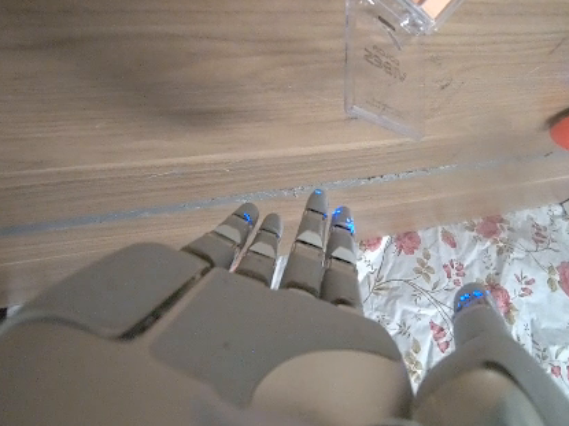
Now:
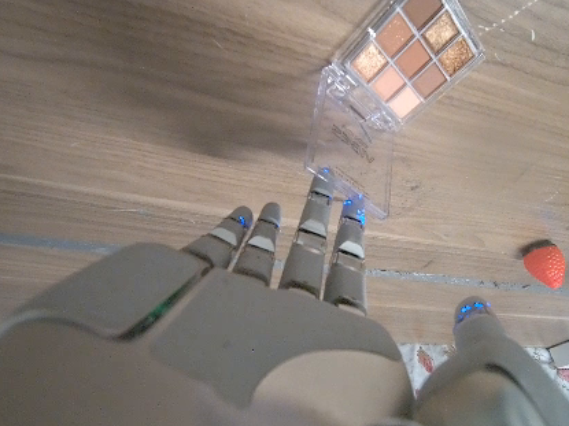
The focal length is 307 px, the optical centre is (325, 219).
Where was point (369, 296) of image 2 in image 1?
[396, 197]
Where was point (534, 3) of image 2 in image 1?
out of view
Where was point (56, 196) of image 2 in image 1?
[93, 177]
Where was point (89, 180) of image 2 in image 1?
[121, 155]
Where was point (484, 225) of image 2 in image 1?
[513, 106]
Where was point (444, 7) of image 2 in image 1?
out of view
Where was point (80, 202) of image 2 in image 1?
[116, 177]
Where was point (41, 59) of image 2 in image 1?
[44, 45]
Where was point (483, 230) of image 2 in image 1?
[511, 112]
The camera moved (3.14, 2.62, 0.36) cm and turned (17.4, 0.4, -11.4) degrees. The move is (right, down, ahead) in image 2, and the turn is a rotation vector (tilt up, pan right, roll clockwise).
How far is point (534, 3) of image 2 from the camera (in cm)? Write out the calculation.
In image 1: out of view, so can't triangulate
Depth by eye ≈ 17.6 cm
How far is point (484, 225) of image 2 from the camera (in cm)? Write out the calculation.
In image 1: (513, 106)
Lens distortion: small, but non-square pixels can throw off triangulation
Depth by eye ≈ 34.1 cm
